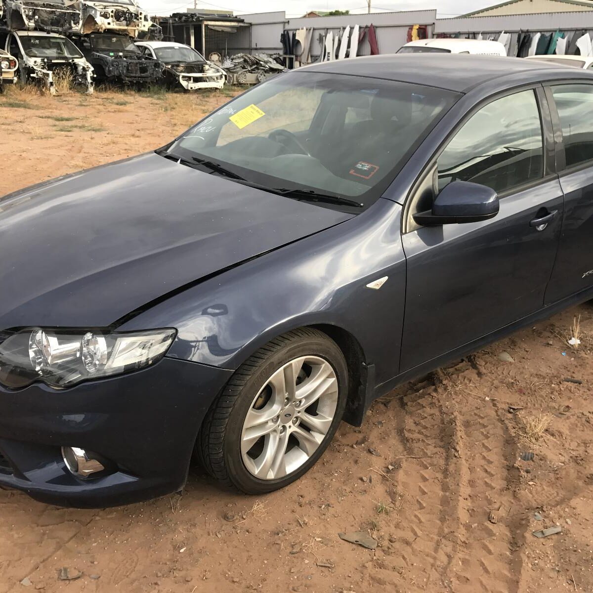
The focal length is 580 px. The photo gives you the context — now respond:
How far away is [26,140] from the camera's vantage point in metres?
9.63

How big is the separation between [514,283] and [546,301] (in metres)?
0.46

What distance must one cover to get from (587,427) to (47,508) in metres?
2.64

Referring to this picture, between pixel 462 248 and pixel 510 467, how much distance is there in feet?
3.45

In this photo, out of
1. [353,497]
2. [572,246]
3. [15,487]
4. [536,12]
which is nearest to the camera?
[15,487]

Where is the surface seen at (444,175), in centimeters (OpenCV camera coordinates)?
(69, -56, 269)

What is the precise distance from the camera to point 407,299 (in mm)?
2551

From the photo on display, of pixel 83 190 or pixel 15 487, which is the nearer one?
pixel 15 487

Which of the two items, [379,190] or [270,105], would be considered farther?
[270,105]

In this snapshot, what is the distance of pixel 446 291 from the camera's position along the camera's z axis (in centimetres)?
270

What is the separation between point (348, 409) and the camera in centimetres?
270

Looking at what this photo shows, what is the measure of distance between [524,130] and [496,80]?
305mm

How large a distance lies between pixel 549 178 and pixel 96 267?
2.37 metres

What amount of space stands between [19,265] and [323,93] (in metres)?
1.88

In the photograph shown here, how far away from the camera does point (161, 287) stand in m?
2.06

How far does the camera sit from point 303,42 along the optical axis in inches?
1135

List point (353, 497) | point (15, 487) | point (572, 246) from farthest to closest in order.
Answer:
1. point (572, 246)
2. point (353, 497)
3. point (15, 487)

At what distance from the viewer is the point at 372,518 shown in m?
2.40

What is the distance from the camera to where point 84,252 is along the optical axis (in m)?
2.29

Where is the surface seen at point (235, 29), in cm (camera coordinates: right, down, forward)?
(-351, -1536, 3338)

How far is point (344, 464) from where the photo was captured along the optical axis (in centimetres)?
271

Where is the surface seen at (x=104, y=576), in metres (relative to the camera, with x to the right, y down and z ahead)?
(-0.69, 1.01, 2.08)
